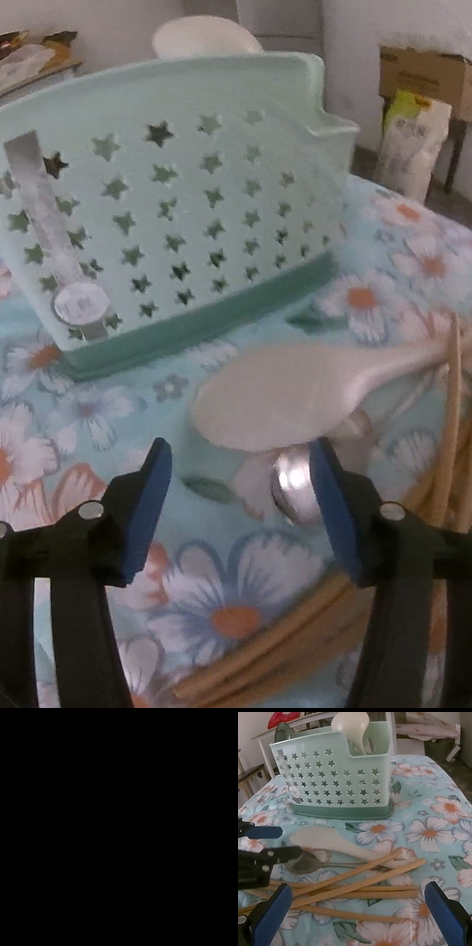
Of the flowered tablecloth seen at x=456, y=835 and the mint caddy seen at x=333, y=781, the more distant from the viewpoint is the mint caddy.
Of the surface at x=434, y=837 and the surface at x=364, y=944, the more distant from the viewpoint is the surface at x=434, y=837.
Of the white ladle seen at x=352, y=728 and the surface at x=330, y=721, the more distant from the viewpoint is the surface at x=330, y=721.
